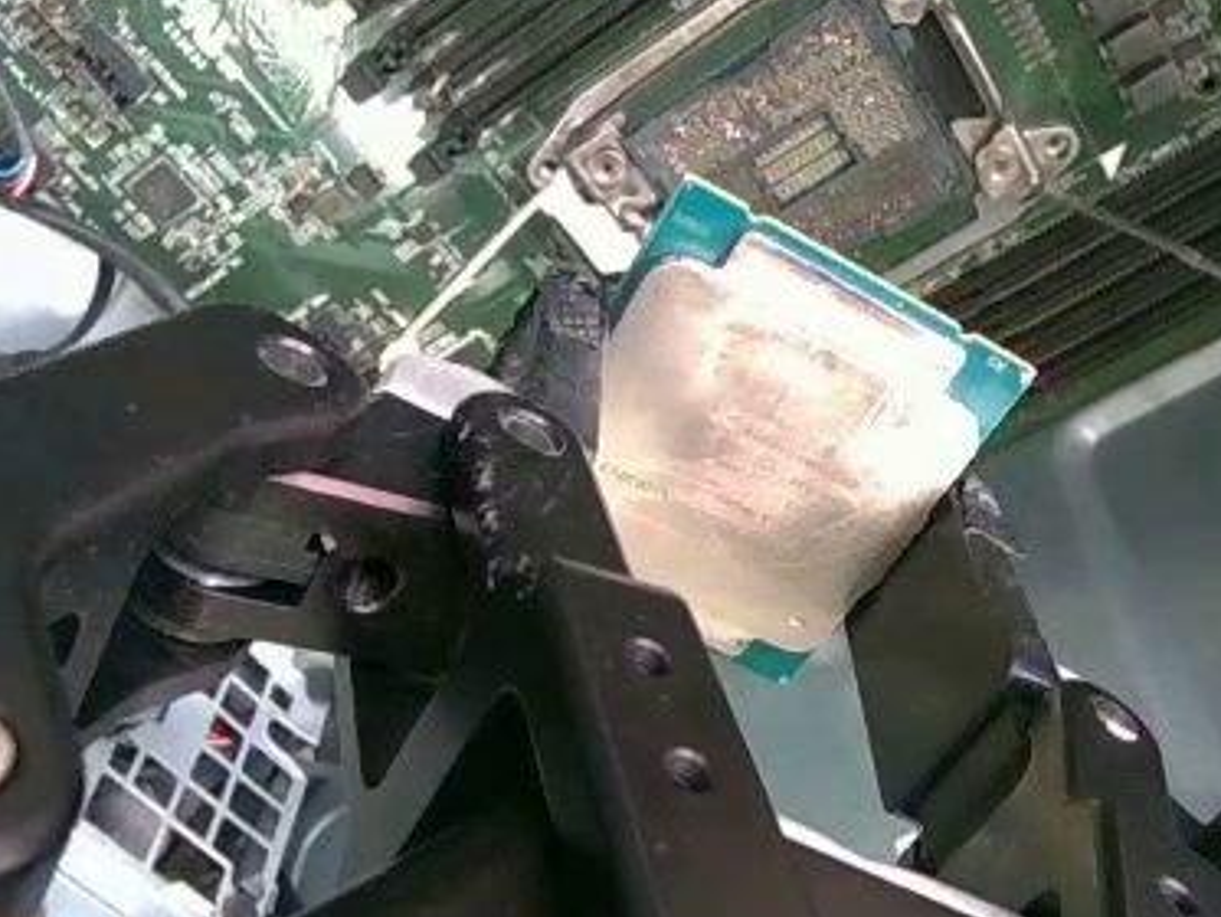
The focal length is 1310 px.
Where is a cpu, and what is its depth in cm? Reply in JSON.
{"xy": [793, 453], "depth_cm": 14.3}
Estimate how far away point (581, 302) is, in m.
0.140
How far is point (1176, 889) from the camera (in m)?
0.095
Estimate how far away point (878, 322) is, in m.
0.137
